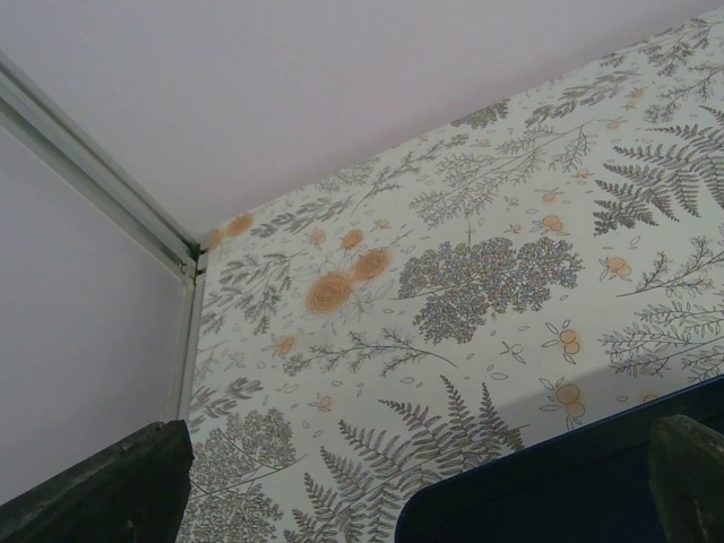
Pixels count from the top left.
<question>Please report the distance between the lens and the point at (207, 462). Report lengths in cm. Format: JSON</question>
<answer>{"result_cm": 34.2}</answer>
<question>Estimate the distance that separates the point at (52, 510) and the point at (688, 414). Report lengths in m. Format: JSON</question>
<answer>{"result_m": 0.230}</answer>
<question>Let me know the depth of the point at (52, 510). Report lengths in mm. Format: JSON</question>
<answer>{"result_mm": 65}</answer>
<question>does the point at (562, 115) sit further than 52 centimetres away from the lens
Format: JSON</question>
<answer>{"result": false}</answer>
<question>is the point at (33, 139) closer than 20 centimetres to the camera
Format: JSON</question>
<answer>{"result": false}</answer>
